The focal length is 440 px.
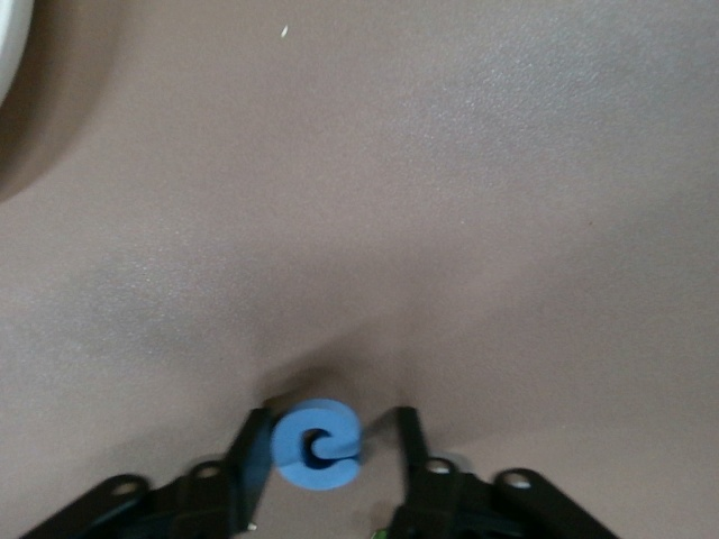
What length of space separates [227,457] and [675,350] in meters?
0.152

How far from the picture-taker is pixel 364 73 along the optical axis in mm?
139

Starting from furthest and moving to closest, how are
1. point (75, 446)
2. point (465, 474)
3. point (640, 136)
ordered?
point (75, 446) > point (640, 136) > point (465, 474)

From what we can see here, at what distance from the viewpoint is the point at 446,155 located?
0.143 meters

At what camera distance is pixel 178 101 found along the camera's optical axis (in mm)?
142

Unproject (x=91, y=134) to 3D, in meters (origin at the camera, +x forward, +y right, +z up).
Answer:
(0.144, -0.091, 0.046)

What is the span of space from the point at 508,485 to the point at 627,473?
8.4cm

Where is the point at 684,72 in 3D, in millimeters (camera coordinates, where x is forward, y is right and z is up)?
(137, 102, 63)

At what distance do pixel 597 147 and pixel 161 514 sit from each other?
0.164 metres

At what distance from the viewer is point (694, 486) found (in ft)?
0.514

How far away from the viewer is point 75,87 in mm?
142

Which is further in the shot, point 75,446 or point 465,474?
point 75,446

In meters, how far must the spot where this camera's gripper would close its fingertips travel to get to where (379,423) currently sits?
0.019

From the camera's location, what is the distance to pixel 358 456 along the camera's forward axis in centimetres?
15.1

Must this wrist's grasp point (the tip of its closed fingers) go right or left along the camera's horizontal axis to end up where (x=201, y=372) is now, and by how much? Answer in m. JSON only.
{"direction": "left", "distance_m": 0.047}

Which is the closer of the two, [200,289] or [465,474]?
[465,474]

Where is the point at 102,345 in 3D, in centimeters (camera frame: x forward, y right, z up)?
(15.6, -9.4, -2.7)

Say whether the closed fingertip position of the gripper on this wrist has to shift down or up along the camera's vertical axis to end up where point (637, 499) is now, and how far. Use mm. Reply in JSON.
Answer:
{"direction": "down", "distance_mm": 24}

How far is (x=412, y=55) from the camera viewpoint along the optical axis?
13.8cm

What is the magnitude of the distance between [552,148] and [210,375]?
141mm

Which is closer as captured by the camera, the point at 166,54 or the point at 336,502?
the point at 166,54

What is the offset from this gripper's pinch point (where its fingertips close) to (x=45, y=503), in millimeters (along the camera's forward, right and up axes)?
(2, -111, -30)

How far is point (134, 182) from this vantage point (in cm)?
14.6

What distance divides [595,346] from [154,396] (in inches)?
6.25

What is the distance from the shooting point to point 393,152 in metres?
0.143

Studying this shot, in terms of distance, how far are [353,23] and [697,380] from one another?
0.169 m

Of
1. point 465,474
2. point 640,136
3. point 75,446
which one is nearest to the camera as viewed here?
point 465,474
